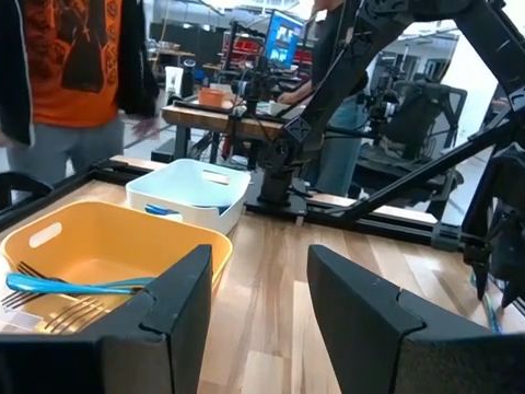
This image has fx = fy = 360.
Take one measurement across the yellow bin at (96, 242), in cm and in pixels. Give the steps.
Real span ≈ 22.4 cm
Edge pixels: (3, 239), (231, 246)
Apparent span = √((231 − 3)² + (246 − 239)²) = 228 px
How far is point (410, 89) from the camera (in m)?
2.158
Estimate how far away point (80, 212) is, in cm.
43.0
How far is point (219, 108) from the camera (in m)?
1.809
